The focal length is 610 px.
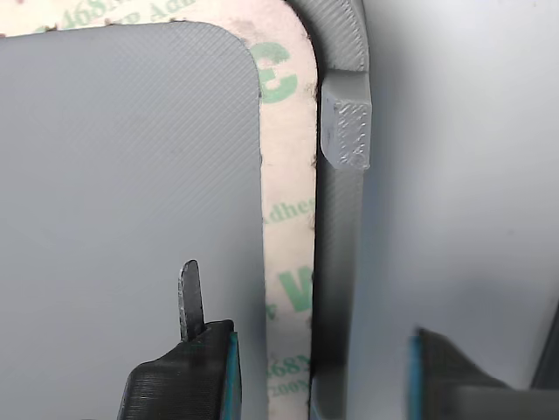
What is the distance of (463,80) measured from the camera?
0.522 ft

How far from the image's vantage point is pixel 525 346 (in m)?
0.204

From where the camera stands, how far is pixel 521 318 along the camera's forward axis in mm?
198

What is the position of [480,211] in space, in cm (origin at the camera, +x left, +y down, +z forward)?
(-5.9, -0.4, 17.9)

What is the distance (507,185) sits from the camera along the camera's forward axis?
0.174 meters

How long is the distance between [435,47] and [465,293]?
0.275ft

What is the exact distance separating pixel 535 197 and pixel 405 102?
0.052 meters

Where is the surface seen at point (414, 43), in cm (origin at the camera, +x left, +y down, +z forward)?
(-3.4, -4.9, 15.6)

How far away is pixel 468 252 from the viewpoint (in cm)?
18.6

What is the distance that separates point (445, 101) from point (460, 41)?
18mm

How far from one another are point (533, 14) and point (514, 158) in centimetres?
4.6

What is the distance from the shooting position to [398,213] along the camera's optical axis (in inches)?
7.17

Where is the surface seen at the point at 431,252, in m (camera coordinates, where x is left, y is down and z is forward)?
(-0.045, 0.009, 0.188)

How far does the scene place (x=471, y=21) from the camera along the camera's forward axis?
0.493 ft

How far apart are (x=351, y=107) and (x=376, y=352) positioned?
132 millimetres

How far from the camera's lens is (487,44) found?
15.3 centimetres

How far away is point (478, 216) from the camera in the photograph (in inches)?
7.08

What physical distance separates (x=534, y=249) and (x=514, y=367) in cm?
5.3
